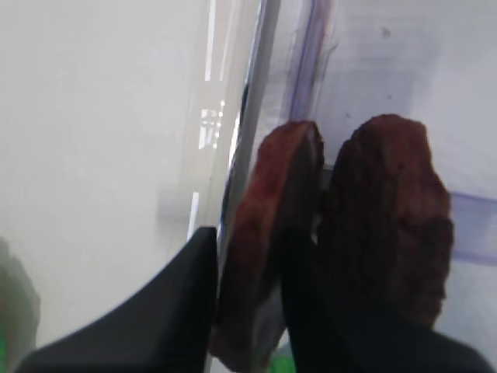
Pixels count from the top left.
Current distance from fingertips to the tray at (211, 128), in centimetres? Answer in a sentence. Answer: The tray at (211, 128) is located 7.8 centimetres from the end effector's fingertips.
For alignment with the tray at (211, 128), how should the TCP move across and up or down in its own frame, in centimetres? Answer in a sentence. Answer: The sideways and vertical offset from the gripper's axis to the tray at (211, 128) is 1.8 centimetres left and 2.2 centimetres up.
